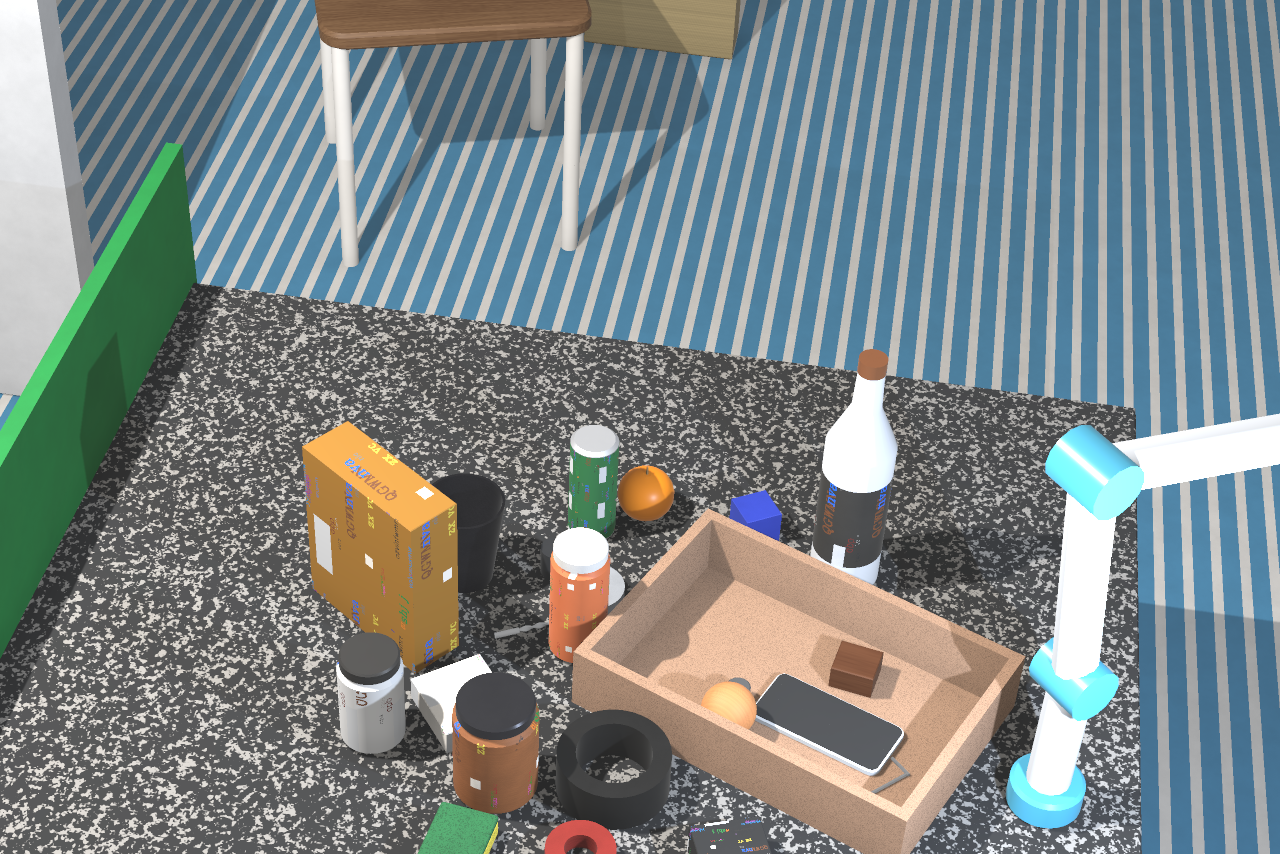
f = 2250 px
[request] how far the cup at pixel (475, 526) from the spot at (740, 667)
I need it in metres.
[reply] They're about 0.31 m apart.
[request] What's the camera's distance to the cup at pixel (475, 526)? I need it in metres.
[reply] Roughly 2.35 m from the viewpoint.
[request] Tell me the distance from the viewpoint to the box at pixel (382, 544). I need it in metres.
[reply] 2.26 m, roughly.
[request] how far away is the spot at (336, 433) from the camera in this shot
I need it in metres.
[reply] It's about 2.31 m away.
